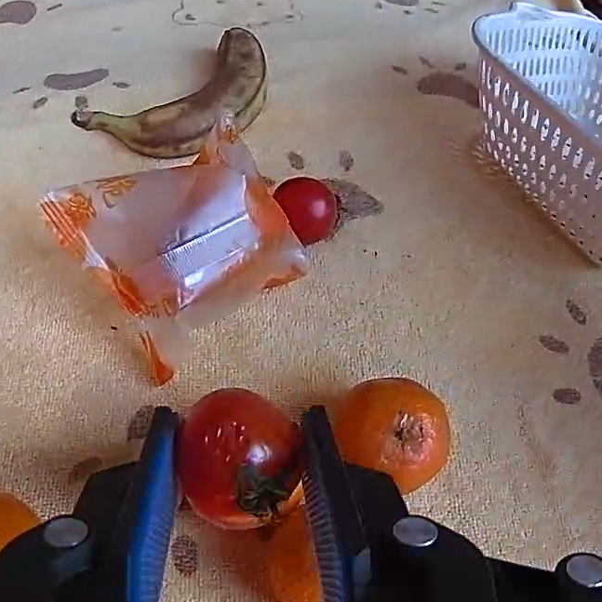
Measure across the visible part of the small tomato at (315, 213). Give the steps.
Physical size ≈ 3.1 cm
Opposite edges: (294, 177), (329, 238)
Size in pixels = √((329 - 294)² + (238 - 177)²) = 70 px
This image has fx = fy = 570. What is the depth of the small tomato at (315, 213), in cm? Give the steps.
Depth = focal length · physical size / size in pixels = 570 · 3.1 / 70 = 25.2 cm
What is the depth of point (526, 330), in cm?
22.6
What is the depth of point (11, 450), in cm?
18.5
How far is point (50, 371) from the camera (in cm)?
20.8
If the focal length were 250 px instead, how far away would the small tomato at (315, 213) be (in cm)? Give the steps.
Depth = focal length · physical size / size in pixels = 250 · 3.1 / 70 = 11.1 cm
